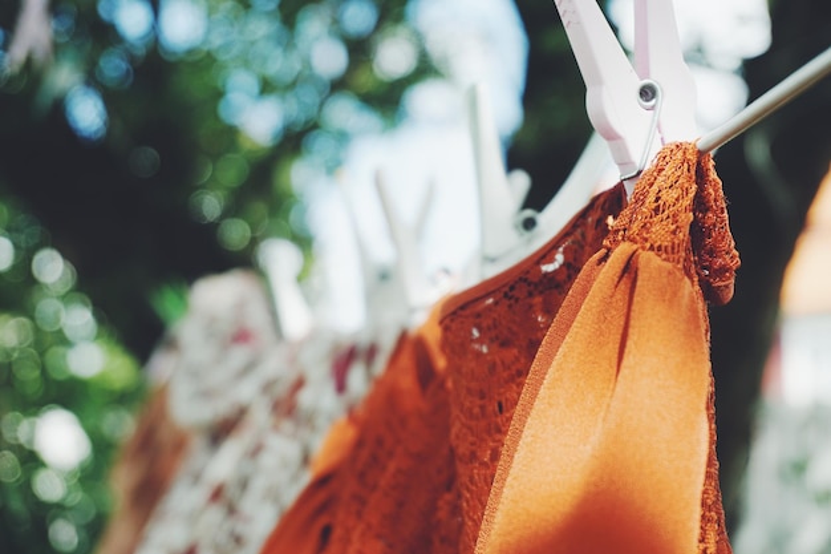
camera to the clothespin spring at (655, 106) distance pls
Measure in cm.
Roughly 38.1 centimeters
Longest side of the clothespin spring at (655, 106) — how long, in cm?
Roughly 2.6 centimeters
